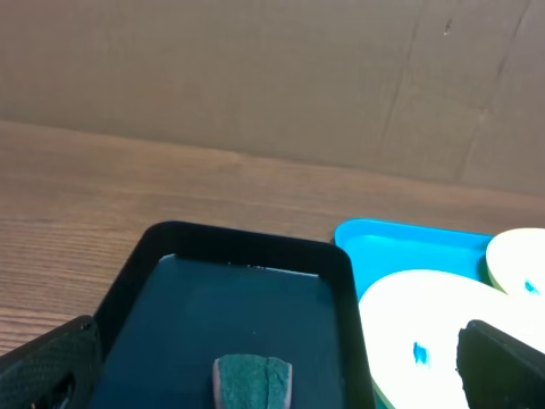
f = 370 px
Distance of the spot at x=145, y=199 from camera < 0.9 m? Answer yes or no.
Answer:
Yes
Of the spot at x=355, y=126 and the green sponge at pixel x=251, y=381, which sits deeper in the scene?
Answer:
The spot at x=355, y=126
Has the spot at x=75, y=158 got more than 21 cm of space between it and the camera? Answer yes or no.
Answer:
Yes
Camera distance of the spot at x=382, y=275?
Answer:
About 38 cm
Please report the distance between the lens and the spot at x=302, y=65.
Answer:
About 55 cm
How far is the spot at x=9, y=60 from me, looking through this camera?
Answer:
About 58 cm
